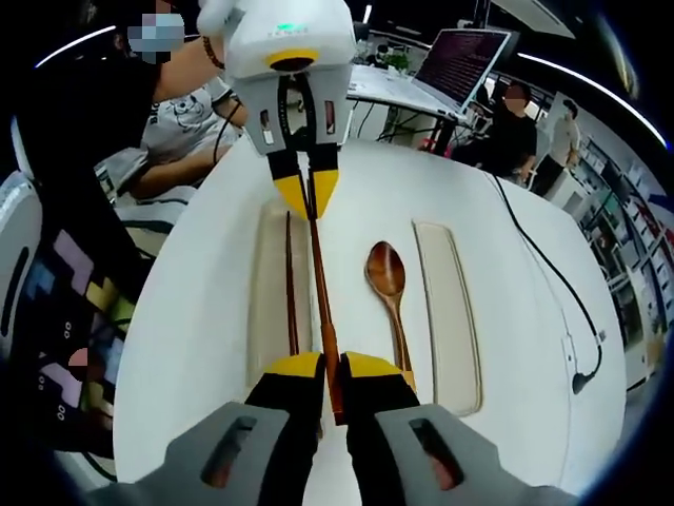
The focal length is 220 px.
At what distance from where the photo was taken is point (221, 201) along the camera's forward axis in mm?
264

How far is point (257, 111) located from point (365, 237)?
0.18 metres

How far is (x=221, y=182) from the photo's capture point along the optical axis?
0.950 ft

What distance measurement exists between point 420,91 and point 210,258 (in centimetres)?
59.7

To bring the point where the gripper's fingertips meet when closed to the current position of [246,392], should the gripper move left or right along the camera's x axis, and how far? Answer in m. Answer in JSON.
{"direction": "left", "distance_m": 0.079}

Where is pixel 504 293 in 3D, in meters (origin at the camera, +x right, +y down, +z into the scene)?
(0.226, 0.054, 0.227)

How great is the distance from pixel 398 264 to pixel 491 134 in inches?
77.39

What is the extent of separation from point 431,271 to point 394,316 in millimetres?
80

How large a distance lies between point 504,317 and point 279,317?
0.26 metres

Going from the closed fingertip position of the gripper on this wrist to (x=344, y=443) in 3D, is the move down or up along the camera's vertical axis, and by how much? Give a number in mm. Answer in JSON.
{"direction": "down", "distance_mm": 89}

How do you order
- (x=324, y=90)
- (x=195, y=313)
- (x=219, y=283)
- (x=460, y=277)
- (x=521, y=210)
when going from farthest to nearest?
1. (x=521, y=210)
2. (x=460, y=277)
3. (x=219, y=283)
4. (x=195, y=313)
5. (x=324, y=90)

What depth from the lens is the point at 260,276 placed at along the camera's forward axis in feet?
0.67

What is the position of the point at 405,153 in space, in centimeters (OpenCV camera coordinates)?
(15.1, -20.9, 41.6)

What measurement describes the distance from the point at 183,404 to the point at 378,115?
75.38 inches

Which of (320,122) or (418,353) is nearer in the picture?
(320,122)

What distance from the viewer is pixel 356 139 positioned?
427 mm

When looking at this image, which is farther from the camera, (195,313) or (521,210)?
(521,210)

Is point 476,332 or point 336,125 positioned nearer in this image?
point 336,125

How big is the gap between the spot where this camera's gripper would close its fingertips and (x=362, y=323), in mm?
64

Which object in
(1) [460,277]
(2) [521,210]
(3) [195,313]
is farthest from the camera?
(2) [521,210]

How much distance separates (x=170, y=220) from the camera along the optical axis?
0.32 m

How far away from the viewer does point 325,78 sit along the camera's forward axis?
11.9 cm

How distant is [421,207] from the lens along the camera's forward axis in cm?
30.5

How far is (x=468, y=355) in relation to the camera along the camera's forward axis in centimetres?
17.4

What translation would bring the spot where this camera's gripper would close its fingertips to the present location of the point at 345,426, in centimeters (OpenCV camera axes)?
(-0.2, 7.8, 0.5)

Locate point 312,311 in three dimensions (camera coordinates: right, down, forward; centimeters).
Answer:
(-1.9, 5.2, 19.0)

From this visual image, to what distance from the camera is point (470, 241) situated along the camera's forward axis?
0.28 m
